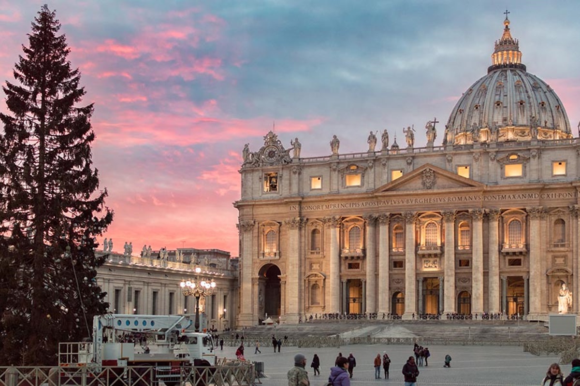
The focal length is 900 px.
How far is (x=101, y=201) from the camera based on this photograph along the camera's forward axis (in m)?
33.6

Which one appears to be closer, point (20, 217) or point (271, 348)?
point (20, 217)

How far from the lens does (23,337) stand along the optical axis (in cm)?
3106

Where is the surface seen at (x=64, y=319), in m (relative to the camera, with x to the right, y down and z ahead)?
(-7.93, 4.44, 31.53)

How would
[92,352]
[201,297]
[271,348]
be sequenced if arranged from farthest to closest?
[201,297], [271,348], [92,352]

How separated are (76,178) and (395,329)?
48.2 metres

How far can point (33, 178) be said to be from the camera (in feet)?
105

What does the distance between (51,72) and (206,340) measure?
38.0 feet

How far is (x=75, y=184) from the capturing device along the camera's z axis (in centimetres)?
3262

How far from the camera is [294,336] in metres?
77.8

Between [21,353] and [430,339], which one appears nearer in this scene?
[21,353]

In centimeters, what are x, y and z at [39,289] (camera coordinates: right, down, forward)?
(-864, 333, 3098)

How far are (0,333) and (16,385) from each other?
696 centimetres

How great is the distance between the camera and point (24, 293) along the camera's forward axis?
31625 mm

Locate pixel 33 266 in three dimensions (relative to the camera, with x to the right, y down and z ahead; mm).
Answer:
(-9035, 2601, 31594)

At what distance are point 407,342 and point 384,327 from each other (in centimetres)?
1303

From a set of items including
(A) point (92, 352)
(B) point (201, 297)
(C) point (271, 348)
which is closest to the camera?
(A) point (92, 352)

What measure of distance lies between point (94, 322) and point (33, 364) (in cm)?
245

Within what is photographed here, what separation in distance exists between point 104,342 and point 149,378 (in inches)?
114

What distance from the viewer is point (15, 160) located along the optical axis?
32.3m

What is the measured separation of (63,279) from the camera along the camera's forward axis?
32.2 metres

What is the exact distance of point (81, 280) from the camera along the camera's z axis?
32.8 m

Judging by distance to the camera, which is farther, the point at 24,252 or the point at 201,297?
the point at 201,297
